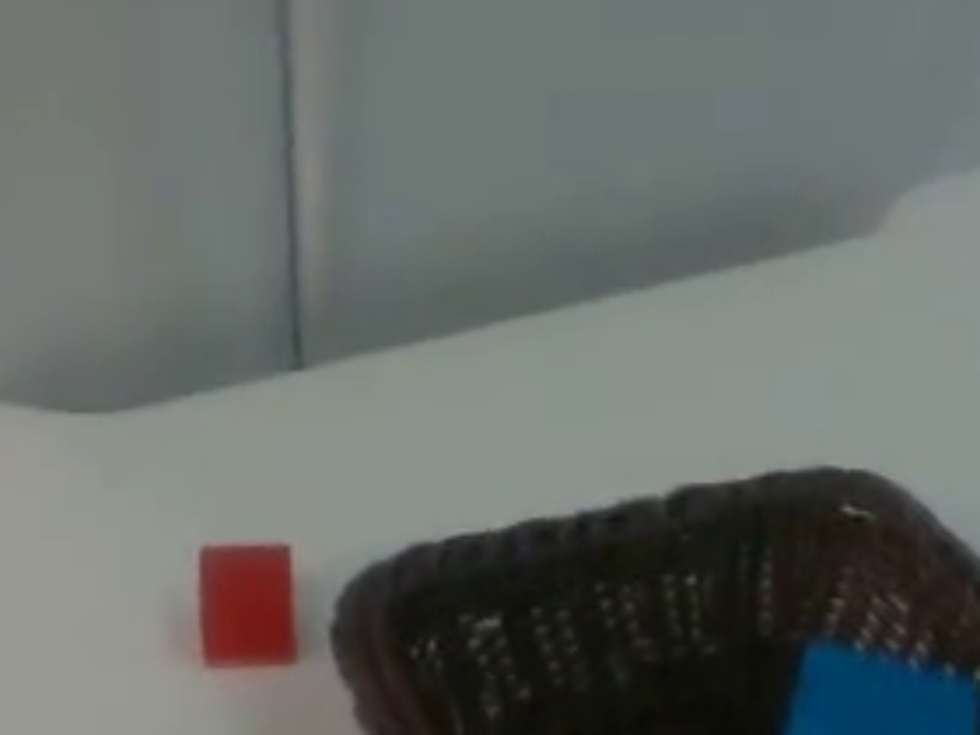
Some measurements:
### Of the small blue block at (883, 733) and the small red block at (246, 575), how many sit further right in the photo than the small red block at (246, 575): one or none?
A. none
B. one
B

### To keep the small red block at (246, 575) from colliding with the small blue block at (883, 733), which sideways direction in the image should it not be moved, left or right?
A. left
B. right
B

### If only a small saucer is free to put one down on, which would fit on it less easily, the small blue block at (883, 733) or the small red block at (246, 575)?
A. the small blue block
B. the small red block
A

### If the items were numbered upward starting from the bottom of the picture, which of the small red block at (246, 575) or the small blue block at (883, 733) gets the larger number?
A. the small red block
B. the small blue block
A

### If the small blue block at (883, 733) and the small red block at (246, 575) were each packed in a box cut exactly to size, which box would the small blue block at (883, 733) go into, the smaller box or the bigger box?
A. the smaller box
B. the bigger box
B

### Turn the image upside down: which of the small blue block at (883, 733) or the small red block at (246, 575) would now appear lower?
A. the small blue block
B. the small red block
B

